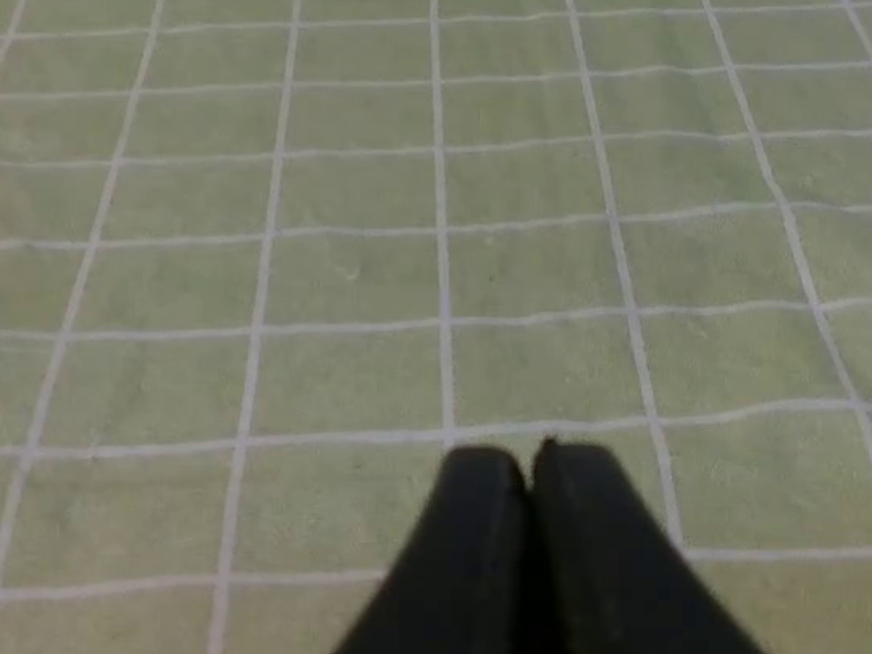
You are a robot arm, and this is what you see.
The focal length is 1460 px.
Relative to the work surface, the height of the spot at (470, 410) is 0 millimetres.
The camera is 249 millimetres above the work surface.
